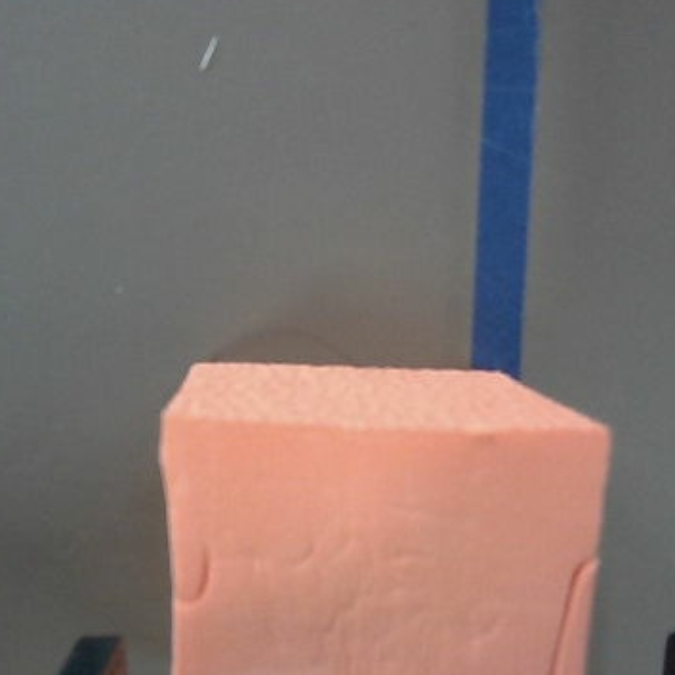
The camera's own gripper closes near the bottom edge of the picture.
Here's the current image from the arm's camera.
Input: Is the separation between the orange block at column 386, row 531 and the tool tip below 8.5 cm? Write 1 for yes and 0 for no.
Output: 1
